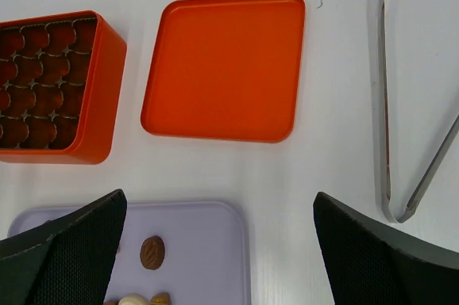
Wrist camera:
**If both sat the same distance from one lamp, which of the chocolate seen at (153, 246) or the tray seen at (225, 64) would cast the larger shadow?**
The tray.

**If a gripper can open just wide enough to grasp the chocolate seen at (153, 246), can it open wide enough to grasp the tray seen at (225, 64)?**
No.

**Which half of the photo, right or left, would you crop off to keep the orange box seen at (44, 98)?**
Right.

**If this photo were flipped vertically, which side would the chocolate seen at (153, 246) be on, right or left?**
Left.

